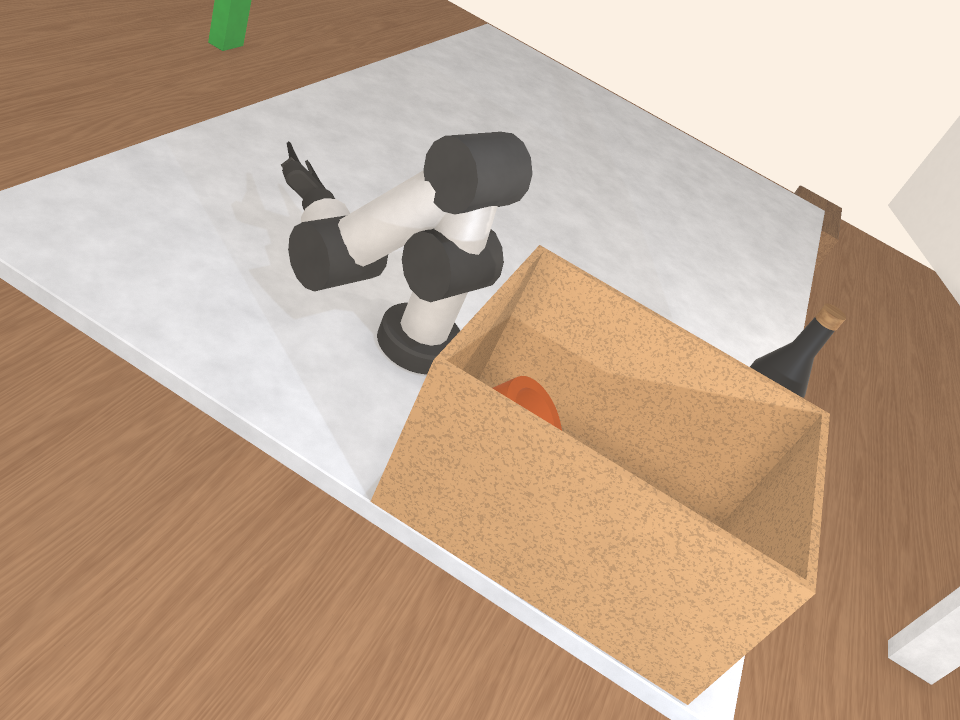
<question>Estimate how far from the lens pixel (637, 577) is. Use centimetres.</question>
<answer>The camera is 77.3 centimetres from pixel (637, 577).</answer>
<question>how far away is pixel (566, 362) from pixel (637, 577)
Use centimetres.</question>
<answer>Straight line: 33.8 centimetres.</answer>
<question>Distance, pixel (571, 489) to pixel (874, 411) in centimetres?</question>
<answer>That's roughly 302.4 centimetres.</answer>
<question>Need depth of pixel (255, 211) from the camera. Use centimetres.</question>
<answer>Somewhere near 119.7 centimetres.</answer>
